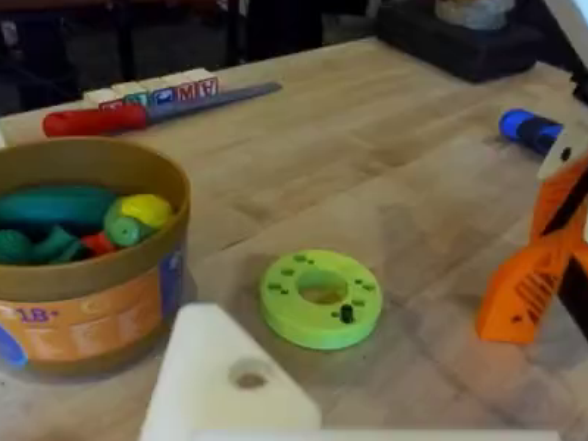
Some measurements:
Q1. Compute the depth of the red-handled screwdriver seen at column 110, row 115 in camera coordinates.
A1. 563 mm

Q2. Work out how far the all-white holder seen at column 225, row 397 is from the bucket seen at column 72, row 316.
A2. 201 mm

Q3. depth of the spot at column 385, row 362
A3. 357 mm

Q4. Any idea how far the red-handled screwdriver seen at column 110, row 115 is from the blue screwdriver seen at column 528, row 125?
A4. 468 mm

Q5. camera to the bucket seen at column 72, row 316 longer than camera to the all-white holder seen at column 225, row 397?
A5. yes

